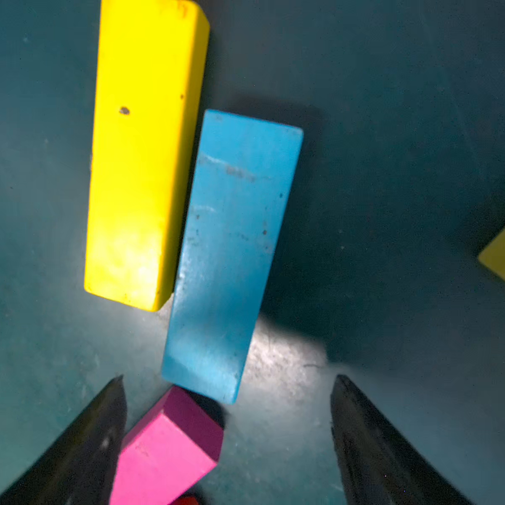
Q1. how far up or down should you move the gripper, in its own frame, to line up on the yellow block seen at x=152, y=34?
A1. Up by 0.102 m.

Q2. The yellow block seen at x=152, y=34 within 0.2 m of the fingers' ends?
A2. Yep.

